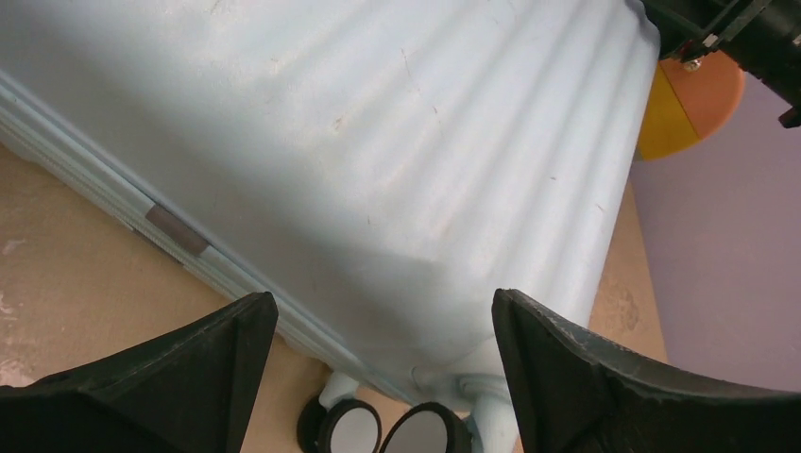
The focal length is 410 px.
is the wheel at (340, 429) on the gripper's right side
Answer yes or no. Answer: no
Which direction and how far sideways to align the fingertips with the luggage at (363, 153)? Tell me briefly. Answer: It's 1.0 centimeters left.
Suppose you drive the end effector forward by 3 centimeters. Would you still come up short of the luggage at (363, 153)? Answer yes or no. Answer: yes
Going 3 centimeters along the direction the fingers point: short of the wheel at (340, 429) still? Answer yes or no. Answer: no
